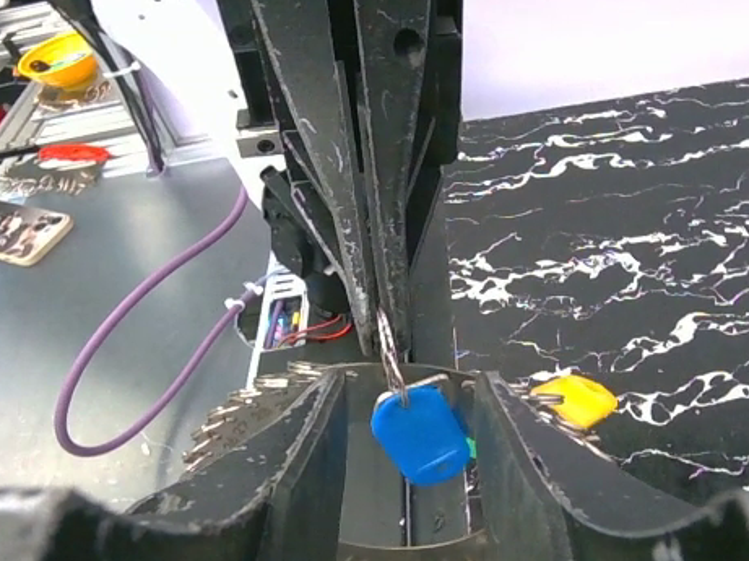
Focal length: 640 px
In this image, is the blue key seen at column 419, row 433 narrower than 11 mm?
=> no
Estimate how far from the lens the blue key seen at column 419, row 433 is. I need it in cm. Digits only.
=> 16.9
